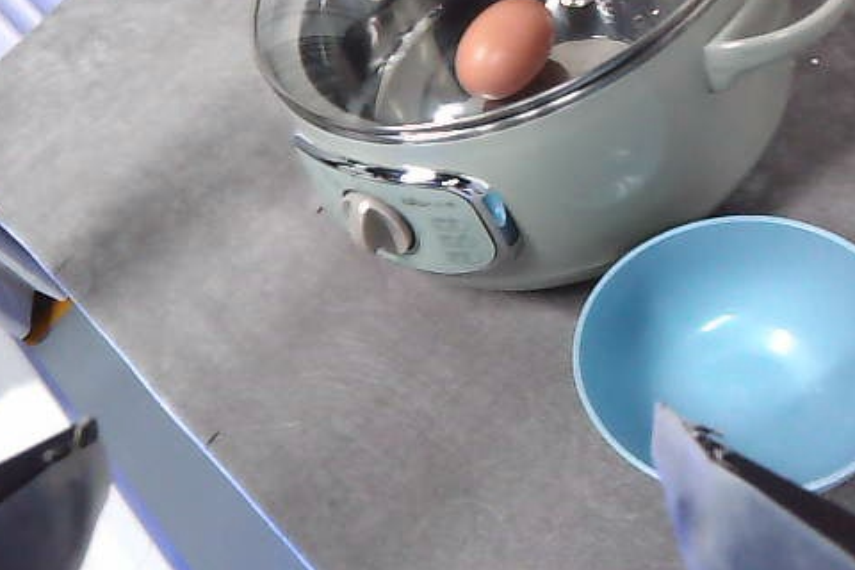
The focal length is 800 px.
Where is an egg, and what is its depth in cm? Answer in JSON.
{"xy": [506, 43], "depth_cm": 40.0}
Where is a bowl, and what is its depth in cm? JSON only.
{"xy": [759, 325], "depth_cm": 34.8}
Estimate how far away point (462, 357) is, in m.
0.416
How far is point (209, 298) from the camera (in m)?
0.513
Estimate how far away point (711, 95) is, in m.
0.317
